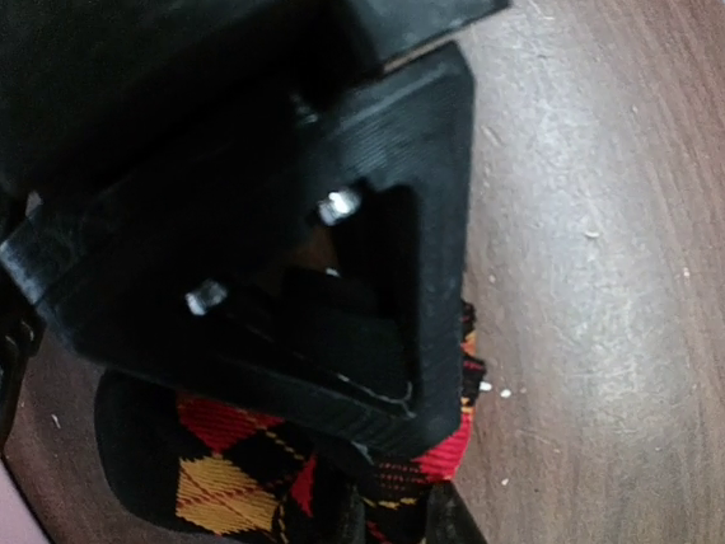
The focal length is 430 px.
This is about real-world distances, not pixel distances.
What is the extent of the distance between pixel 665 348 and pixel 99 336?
0.13 meters

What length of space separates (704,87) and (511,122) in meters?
0.07

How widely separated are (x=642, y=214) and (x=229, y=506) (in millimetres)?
151

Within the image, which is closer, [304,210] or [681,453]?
[304,210]

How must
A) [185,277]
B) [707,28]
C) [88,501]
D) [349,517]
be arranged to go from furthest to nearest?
[88,501] > [707,28] > [349,517] > [185,277]

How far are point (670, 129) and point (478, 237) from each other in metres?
0.07

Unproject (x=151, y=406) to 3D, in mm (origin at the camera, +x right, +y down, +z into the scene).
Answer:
(-66, 41, 119)

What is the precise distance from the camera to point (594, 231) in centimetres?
10.4

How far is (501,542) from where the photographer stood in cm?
11.3

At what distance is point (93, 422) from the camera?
0.13 metres

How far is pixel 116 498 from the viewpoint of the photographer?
0.439ft

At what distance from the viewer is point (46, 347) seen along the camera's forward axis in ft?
0.44

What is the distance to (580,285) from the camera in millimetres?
106

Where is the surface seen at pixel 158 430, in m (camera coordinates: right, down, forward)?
(-0.065, 0.049, 0.119)

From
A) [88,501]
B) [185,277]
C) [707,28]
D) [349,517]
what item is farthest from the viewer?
[88,501]

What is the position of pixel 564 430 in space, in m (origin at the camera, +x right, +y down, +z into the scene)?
(0.058, 0.046, 0.108)

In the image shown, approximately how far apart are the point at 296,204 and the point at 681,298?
0.376 feet

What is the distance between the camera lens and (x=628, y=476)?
4.16 inches

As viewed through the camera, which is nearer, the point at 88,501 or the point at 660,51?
the point at 660,51

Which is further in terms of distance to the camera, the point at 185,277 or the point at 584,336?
the point at 584,336

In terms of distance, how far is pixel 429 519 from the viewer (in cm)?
7.3

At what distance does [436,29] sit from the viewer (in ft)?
0.12

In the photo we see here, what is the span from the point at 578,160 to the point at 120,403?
0.515ft
